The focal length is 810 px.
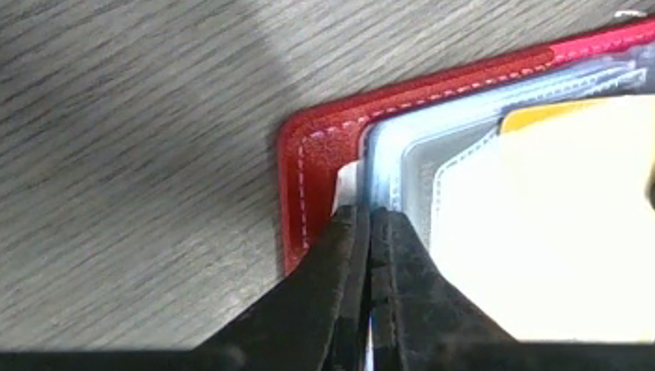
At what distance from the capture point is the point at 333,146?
14.0cm

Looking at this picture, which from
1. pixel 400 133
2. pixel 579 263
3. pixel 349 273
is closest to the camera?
pixel 349 273

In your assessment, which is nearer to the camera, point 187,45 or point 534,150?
point 187,45

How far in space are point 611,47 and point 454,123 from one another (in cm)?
4.1

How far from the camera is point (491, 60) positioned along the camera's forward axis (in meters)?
0.149

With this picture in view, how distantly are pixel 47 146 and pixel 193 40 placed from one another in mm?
26

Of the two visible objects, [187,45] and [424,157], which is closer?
[187,45]

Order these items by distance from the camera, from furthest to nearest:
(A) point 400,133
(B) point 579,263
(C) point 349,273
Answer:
(B) point 579,263, (A) point 400,133, (C) point 349,273

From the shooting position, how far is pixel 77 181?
0.407ft

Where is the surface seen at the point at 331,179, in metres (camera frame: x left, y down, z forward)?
(-0.001, -0.001, 0.143)

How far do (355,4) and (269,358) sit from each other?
68 mm

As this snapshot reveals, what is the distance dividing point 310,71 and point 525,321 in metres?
0.086

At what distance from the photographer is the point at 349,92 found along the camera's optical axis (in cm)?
13.9

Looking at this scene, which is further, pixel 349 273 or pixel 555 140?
pixel 555 140

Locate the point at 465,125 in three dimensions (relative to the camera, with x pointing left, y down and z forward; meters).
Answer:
(-0.025, -0.011, 0.146)

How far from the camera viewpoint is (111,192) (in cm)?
12.8

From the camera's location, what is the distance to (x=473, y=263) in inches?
6.49

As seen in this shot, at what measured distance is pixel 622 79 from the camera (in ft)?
0.524

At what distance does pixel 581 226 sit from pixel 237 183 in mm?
79

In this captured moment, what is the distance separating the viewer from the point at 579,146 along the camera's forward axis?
0.160m

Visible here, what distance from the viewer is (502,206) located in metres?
0.160

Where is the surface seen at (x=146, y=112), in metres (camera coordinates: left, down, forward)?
(0.027, -0.011, 0.123)
